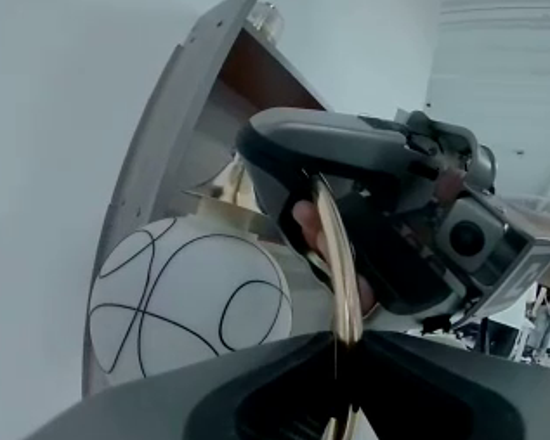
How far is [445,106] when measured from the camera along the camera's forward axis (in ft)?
7.884

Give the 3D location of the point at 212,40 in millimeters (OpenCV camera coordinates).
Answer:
(-77, -195, 259)

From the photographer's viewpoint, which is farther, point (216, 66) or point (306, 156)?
point (216, 66)

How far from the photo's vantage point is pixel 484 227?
11.0 cm

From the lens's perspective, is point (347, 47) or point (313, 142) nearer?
point (313, 142)

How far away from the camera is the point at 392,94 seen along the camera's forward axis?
0.826 metres

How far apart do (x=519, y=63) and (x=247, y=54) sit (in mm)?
2613

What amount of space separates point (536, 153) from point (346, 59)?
3.576m

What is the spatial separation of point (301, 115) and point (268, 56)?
0.705 feet

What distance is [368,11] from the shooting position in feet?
2.033

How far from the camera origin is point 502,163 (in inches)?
110.37

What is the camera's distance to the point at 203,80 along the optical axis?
0.241 meters

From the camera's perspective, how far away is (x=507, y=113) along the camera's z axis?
6.475 ft

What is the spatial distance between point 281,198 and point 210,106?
303mm

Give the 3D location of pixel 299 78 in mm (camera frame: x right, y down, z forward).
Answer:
(25, -182, 311)

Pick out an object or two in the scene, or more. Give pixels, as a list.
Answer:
- white globe (188, 298)
- lamp (339, 291)

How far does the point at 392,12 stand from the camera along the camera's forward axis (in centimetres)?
72.7

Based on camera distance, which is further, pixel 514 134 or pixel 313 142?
pixel 514 134
